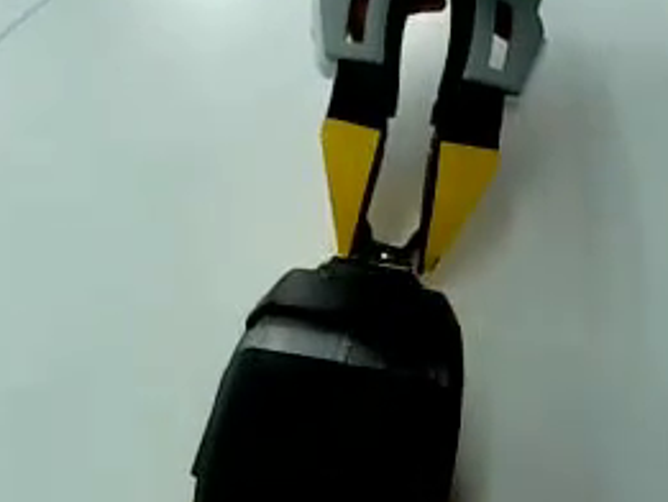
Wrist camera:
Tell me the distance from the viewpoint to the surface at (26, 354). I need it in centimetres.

It's 18.2 centimetres away.

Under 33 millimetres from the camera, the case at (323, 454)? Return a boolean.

false

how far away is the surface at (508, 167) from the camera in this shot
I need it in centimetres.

Somewhere near 24.6 centimetres.

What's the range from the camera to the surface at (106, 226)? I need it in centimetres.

Close to 22.3 centimetres.

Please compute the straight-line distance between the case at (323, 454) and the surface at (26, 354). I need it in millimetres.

Looks like 155 millimetres.

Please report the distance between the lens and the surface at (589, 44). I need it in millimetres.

Its depth is about 333 millimetres.

